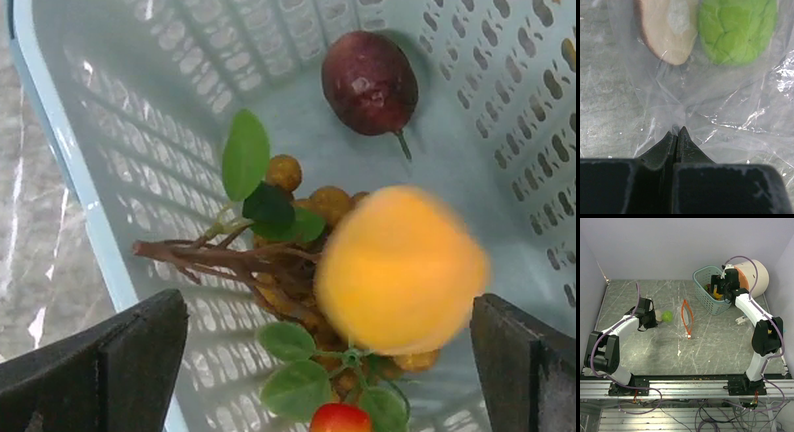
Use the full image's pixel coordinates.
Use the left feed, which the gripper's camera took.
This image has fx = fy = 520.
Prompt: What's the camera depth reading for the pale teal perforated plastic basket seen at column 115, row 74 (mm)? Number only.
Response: 249

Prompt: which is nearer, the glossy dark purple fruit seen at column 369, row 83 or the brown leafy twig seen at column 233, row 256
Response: brown leafy twig

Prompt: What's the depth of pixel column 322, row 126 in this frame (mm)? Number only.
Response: 350

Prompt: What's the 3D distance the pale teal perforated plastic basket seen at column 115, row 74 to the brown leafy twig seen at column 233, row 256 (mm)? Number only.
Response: 106

